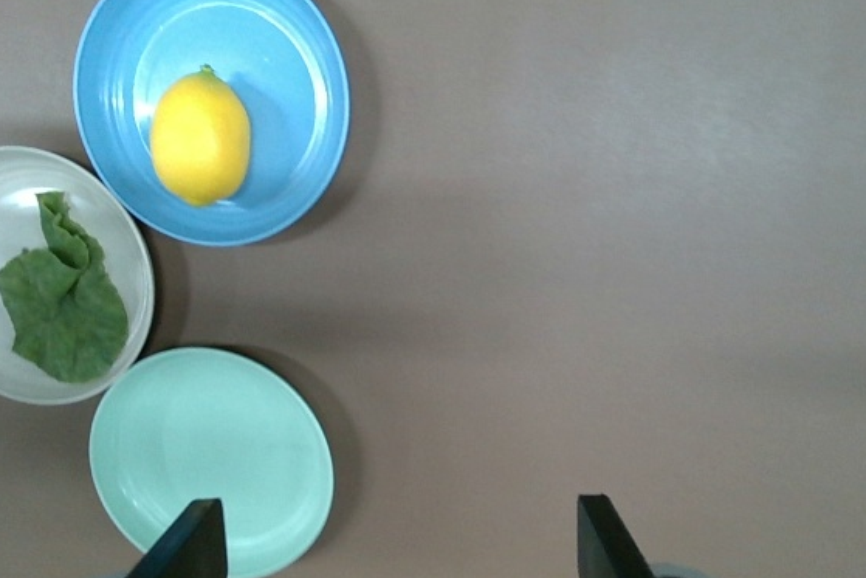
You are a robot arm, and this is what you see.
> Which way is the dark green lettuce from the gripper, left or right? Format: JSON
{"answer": "left"}
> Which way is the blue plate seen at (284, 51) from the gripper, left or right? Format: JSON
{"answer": "left"}
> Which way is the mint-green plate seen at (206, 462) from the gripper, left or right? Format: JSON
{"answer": "left"}
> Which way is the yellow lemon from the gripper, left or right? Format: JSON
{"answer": "left"}
